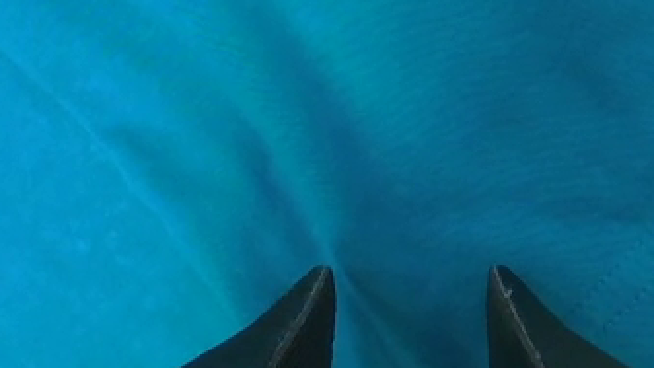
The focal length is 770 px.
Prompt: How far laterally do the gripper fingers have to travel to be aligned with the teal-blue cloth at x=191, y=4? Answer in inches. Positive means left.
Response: 1.7

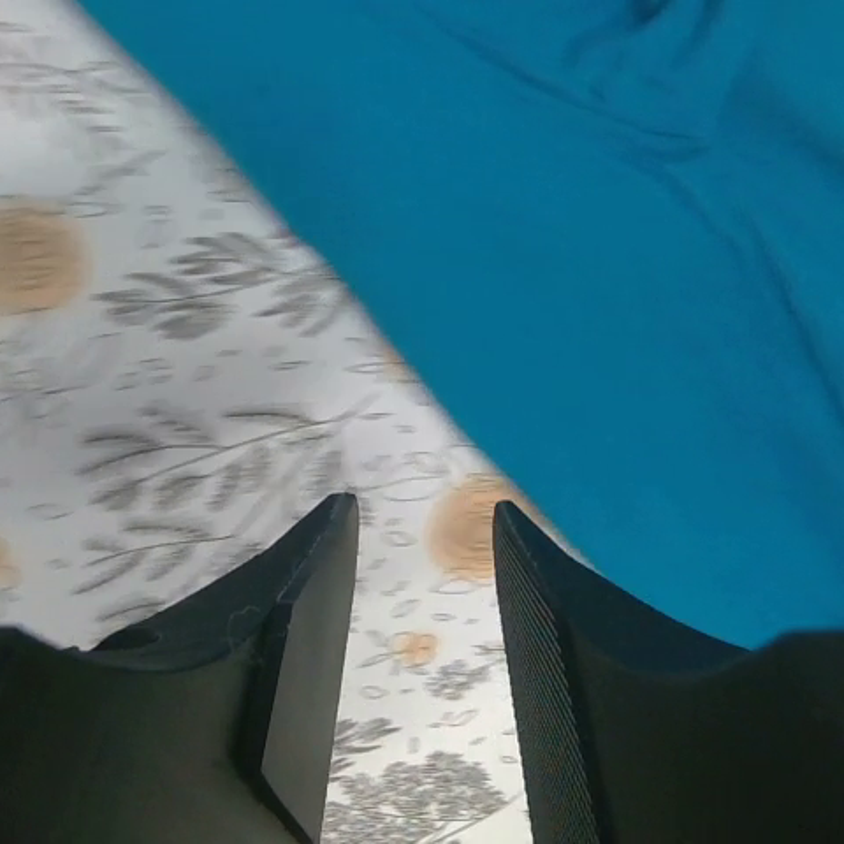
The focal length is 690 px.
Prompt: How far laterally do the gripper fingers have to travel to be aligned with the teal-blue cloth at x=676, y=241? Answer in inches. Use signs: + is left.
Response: -3.1

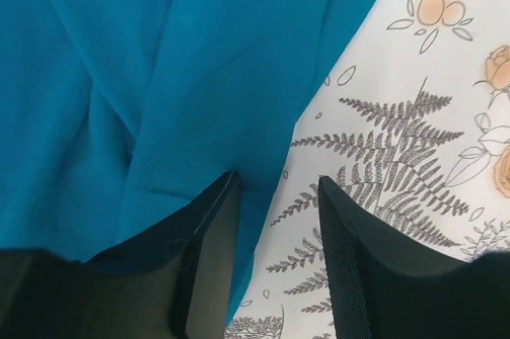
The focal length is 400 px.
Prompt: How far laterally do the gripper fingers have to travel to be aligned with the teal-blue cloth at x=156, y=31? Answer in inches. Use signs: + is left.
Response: 1.6

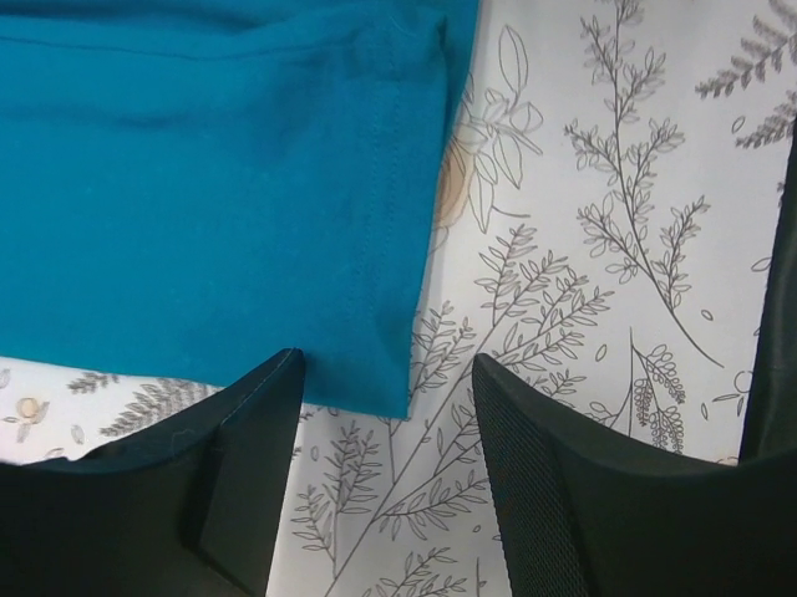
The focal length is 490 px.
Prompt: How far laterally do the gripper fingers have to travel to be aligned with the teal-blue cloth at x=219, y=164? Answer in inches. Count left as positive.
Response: 2.1

